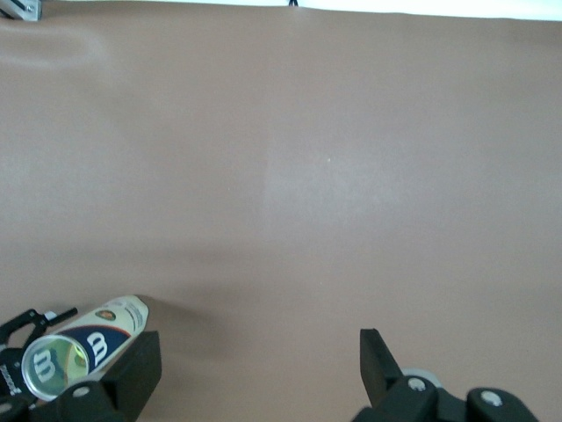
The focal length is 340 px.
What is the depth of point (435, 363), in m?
0.603
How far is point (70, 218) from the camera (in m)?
0.596
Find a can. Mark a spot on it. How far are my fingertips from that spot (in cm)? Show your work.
Where the fingertips would meet: at (260, 336), depth ≈ 16.4 cm
Can: at (63, 356), depth ≈ 45.3 cm
Ahead = object depth − fingertip depth = 45.3 − 16.4 = 28.9 cm
Right of the fingertips ≈ -28.5 cm
Down from the fingertips ≈ 13.4 cm
Straight-line distance = √(ahead² + right² + down²) = √(28.9² + (-28.5)² + 13.4²) = 42.7 cm
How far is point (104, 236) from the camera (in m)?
0.597
